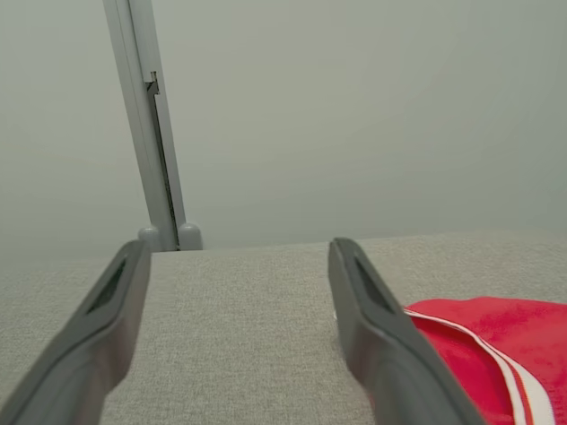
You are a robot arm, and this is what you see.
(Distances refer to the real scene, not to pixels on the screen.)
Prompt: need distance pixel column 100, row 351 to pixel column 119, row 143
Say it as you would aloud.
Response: sixty-eight centimetres

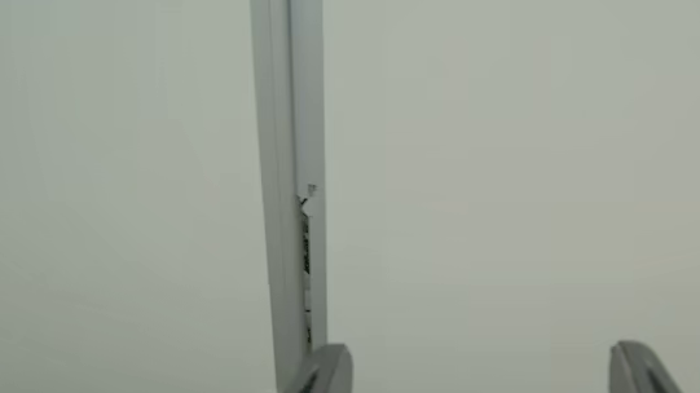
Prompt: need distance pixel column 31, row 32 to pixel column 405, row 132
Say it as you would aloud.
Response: thirty-nine centimetres

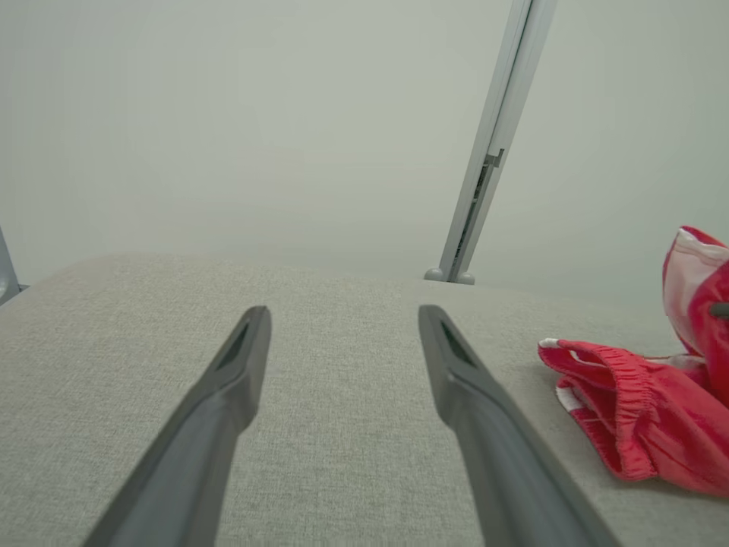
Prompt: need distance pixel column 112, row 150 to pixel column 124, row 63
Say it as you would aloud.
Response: sixteen centimetres

